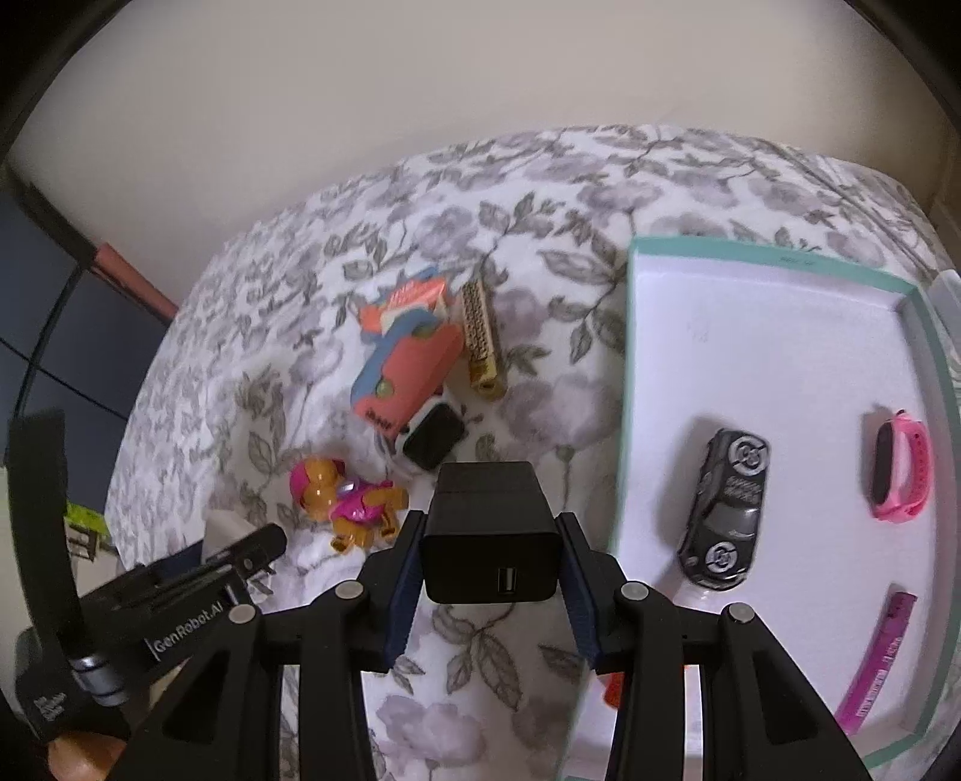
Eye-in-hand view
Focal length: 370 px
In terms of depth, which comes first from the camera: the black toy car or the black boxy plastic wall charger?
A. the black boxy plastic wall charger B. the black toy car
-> A
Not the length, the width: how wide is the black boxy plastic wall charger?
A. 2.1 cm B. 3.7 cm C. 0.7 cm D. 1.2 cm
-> B
